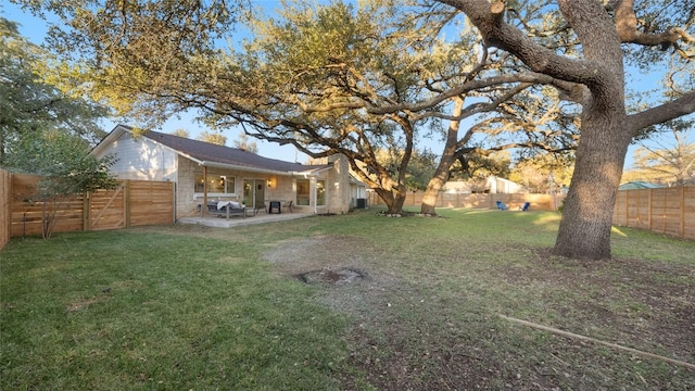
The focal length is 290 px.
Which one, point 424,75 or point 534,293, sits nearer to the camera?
point 534,293

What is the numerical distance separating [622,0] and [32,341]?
11202 mm

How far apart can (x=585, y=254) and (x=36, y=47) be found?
20.6 metres

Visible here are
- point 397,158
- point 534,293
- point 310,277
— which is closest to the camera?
point 534,293

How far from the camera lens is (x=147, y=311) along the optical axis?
3381mm

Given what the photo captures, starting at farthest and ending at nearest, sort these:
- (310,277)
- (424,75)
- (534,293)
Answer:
1. (424,75)
2. (310,277)
3. (534,293)

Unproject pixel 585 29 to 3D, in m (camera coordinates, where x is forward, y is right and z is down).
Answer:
(5.68, 4.63, -3.22)

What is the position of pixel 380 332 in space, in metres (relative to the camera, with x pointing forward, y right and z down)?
(2.96, 0.34, 1.39)

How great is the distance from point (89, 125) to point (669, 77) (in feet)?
89.7

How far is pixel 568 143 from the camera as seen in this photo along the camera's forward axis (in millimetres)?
14727

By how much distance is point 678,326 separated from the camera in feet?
10.2

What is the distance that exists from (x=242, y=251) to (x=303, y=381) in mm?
5109

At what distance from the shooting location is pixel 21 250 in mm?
6371

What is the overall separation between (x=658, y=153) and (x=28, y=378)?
38.0m

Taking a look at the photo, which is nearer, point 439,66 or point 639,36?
point 639,36

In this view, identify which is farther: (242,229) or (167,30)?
(242,229)

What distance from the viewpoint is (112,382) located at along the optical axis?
7.06 feet

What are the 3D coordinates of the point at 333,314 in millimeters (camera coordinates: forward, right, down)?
(3363, -156, 1367)

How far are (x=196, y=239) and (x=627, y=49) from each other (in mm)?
14379

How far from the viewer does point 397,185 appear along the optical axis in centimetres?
1691

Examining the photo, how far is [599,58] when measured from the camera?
18.4ft

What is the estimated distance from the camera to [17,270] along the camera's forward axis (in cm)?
480

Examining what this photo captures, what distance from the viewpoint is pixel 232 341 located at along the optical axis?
8.93ft
